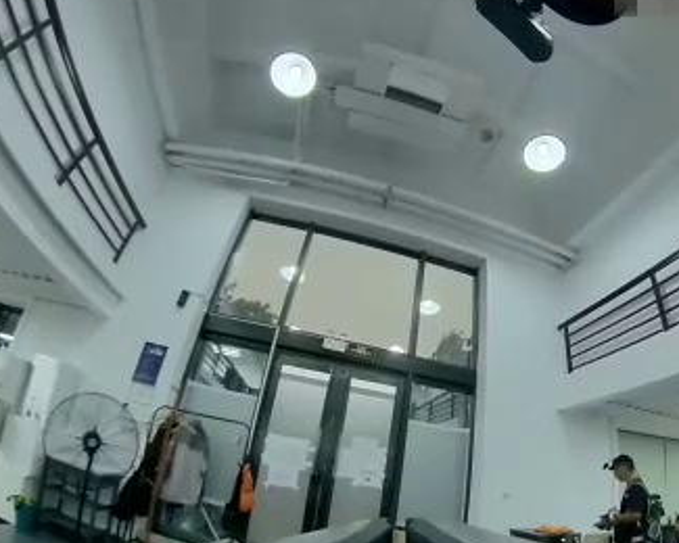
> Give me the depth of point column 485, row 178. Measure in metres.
That's 4.319 metres.
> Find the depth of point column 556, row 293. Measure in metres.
Point column 556, row 293 sits about 3.984 metres away.
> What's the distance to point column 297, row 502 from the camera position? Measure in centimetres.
Somewhere near 252.7 centimetres.
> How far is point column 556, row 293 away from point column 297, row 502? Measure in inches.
About 172.7 inches, straight-line.
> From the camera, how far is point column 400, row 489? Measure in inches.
Point column 400, row 489 sits about 105.2 inches away.
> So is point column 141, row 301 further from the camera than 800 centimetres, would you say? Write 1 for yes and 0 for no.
0
